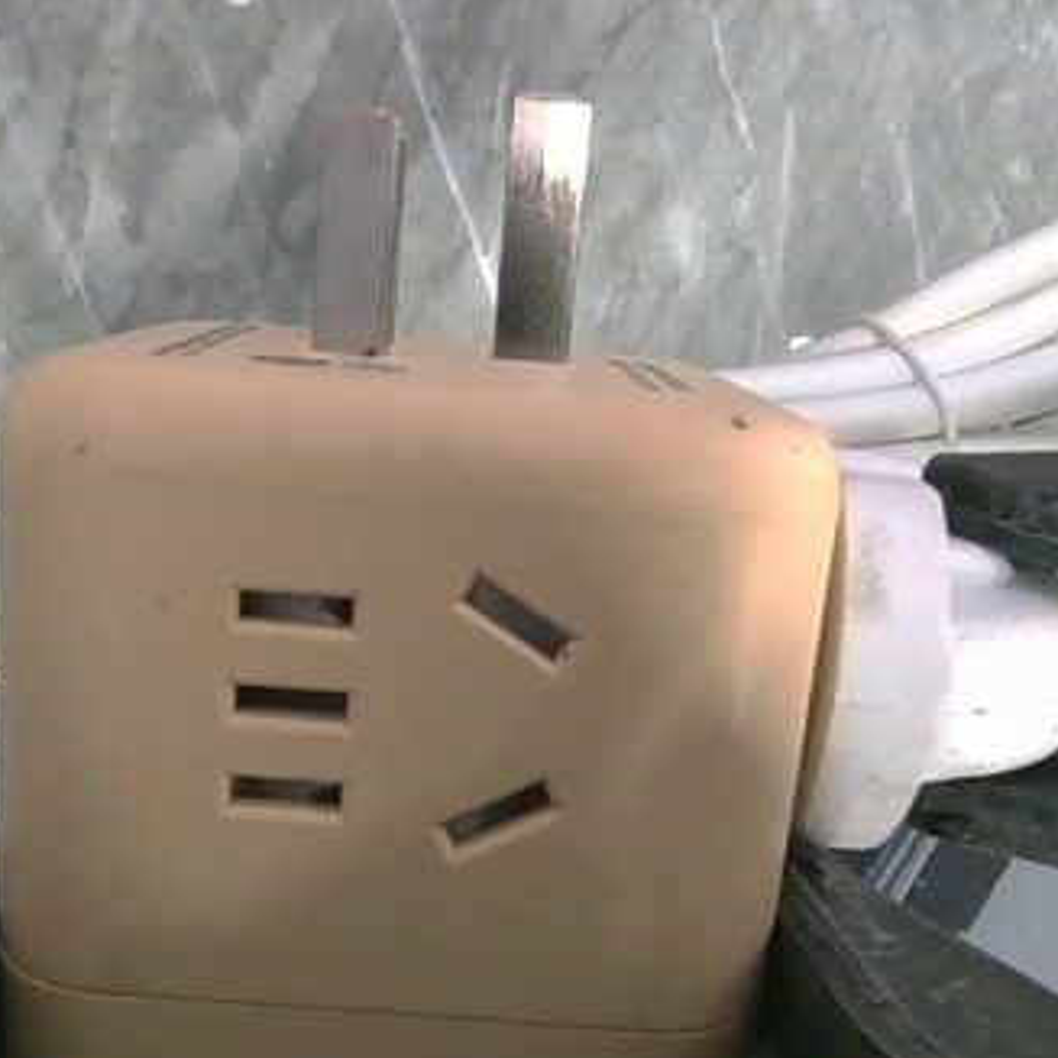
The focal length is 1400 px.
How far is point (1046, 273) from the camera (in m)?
0.170
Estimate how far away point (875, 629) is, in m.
0.102
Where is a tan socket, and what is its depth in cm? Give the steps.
Position in the image: (418, 580)
Edges: (4, 723), (798, 775)
Span in pixels = √((798 − 4)² + (775 − 723)²) = 796 px
Physical span ≈ 5.3 cm
Depth = focal length × physical span / span in pixels = 1400 × 5.3 / 796 = 9.3 cm
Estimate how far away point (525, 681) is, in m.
0.090
